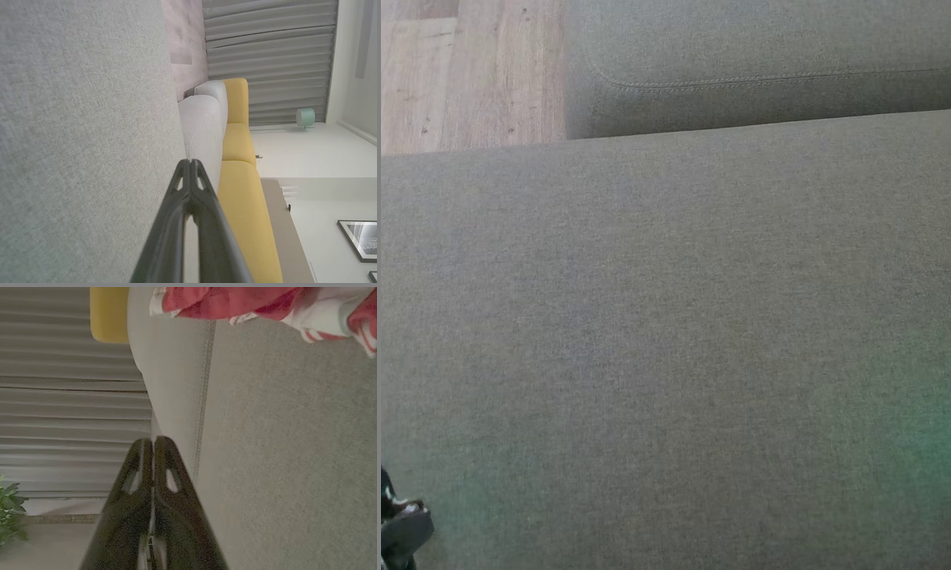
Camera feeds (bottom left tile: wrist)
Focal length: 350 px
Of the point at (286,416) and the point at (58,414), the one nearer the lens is the point at (286,416).
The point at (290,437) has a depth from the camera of 8.6 inches.
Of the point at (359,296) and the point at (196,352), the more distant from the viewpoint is the point at (196,352).
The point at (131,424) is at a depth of 155.8 inches.
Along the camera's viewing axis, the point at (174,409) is 28.2 inches out.
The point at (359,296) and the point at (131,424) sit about 153.0 inches from each other.
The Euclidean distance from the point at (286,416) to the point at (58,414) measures 150.9 inches.
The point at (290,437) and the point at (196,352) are 16.3 inches apart.
